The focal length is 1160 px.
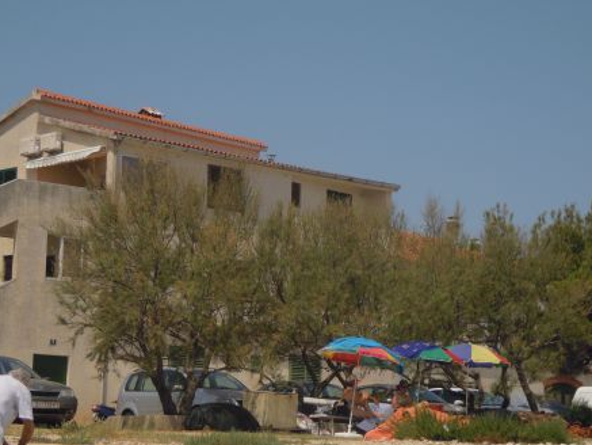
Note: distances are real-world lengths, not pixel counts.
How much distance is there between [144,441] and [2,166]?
25795 mm

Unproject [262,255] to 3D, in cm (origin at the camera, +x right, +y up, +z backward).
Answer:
(-92, -90, -3144)

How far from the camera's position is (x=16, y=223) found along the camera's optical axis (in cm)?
3544

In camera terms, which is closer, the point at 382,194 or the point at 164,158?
the point at 164,158

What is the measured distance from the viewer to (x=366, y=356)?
1057 inches

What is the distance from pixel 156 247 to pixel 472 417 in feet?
27.7

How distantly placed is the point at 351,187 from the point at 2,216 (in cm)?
1658

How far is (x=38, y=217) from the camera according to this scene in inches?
1404

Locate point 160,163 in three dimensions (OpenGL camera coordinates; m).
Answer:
(-3.45, 1.50, -29.37)

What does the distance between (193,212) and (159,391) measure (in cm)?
441

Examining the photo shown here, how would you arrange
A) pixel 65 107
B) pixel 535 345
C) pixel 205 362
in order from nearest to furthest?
1. pixel 205 362
2. pixel 535 345
3. pixel 65 107

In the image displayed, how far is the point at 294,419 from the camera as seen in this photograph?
2651cm

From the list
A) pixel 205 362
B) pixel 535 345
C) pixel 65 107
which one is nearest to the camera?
pixel 205 362

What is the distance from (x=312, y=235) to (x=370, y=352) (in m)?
8.06

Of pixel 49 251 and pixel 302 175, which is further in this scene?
pixel 302 175

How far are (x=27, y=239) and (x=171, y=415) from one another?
37.6 feet

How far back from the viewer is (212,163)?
41.5 meters

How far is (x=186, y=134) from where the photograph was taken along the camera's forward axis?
46107 millimetres

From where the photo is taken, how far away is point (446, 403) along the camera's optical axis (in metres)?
34.5

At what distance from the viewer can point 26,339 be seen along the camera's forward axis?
34497 millimetres

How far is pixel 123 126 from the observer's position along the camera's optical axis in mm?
44286

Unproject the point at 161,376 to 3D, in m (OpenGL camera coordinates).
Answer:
(-3.21, -3.68, -27.48)

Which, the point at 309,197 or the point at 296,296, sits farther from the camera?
the point at 309,197
